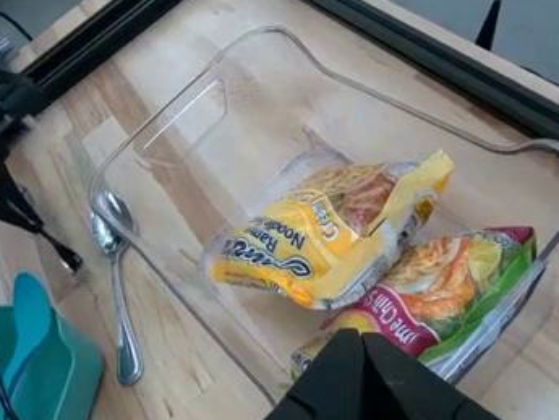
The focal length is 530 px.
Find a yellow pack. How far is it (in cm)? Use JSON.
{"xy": [318, 247], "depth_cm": 27.4}
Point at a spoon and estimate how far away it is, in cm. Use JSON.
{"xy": [109, 239], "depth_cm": 44.8}
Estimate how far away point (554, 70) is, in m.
1.457
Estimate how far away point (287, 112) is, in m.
0.463
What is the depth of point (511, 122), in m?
0.369
